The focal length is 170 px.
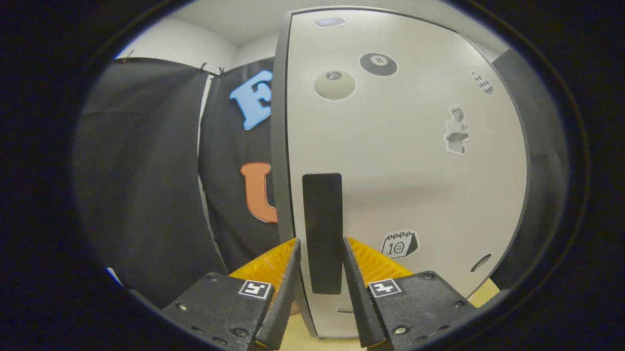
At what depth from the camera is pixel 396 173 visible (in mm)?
155

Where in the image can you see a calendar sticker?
[398, 244]

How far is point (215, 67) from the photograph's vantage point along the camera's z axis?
820mm

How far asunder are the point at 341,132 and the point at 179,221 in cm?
88.9

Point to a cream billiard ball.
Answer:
(335,84)

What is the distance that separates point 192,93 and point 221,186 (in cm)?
68.1

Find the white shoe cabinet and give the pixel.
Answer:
(279, 140)

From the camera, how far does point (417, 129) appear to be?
15.0 cm

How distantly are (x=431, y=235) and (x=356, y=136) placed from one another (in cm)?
15.5

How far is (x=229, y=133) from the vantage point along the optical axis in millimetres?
787

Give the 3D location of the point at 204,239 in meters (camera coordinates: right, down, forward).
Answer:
(-0.584, 0.392, 0.713)

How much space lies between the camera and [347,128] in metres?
0.164

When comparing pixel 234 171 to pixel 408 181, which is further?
pixel 234 171

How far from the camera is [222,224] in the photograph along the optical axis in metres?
0.772

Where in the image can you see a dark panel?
(540, 166)

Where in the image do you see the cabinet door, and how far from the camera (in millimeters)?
(405, 156), 153 millimeters

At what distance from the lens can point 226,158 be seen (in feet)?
2.538

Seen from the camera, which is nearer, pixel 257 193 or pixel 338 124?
pixel 338 124

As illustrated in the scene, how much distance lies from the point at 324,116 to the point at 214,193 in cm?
81.7

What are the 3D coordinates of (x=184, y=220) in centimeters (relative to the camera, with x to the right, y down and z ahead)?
(-64.9, 25.8, 64.9)

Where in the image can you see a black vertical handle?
(322,213)

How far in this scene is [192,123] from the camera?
73.1 cm
